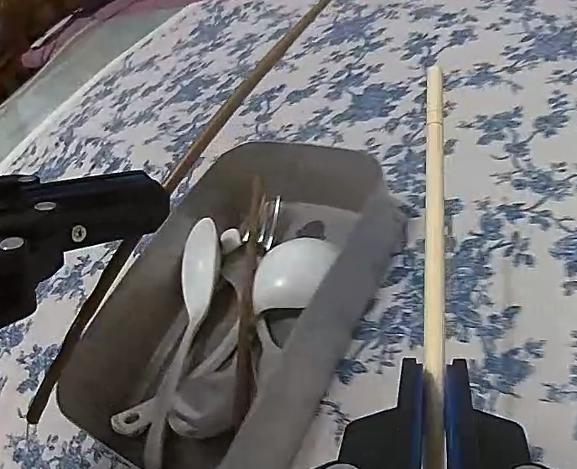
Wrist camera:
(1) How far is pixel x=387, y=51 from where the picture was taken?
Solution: roughly 49 cm
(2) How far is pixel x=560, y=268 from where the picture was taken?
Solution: roughly 26 cm
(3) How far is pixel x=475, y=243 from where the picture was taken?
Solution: roughly 29 cm
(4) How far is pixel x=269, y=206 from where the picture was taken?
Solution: roughly 36 cm
